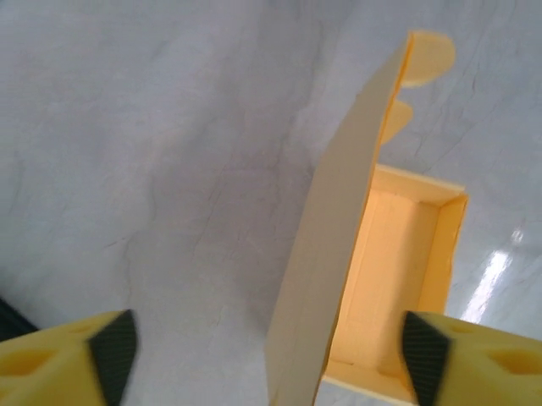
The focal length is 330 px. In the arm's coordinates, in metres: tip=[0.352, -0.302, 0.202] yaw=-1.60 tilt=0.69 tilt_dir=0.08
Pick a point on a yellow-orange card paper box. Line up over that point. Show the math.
Yellow-orange card paper box: pixel (371, 255)
Going straight down, the gripper lands at: (287, 298)
Error right in the image ≈ 0.069 m
Error up in the image ≈ 0.033 m
Image right, in the arm's axes = (cos(yaw), sin(yaw)) = (cos(-1.60), sin(-1.60)) = (-0.029, -1.000)
Image up, in the arm's axes = (-sin(yaw), cos(yaw)) = (1.000, -0.029)
Move = error right * image right + error up * image up = 0.069 * (-0.029, -1.000) + 0.033 * (1.000, -0.029) = (0.031, -0.070) m
Target = tip + move = (0.352, -0.302) + (0.031, -0.070) = (0.383, -0.372) m
Length of the move = sqrt(0.031^2 + (-0.070)^2) = 0.077 m
Lined up before moving (within 0.02 m)? 0.077 >= 0.02, so no
